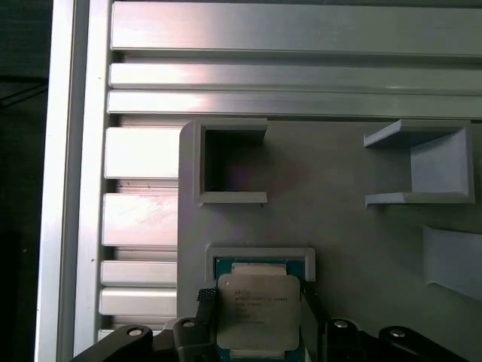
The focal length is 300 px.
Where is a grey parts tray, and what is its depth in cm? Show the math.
Pixel: (435, 173)
Edges: (417, 120), (419, 203)
Size in pixels = √((419 - 417)² + (203 - 120)²) = 83 px
True size ≈ 3.8 cm
Distance from the camera = focal length × true size / size in pixels = 300 × 3.8 / 83 = 13.7 cm
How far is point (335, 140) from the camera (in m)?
0.17
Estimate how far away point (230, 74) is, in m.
0.18
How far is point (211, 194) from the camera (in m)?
0.13
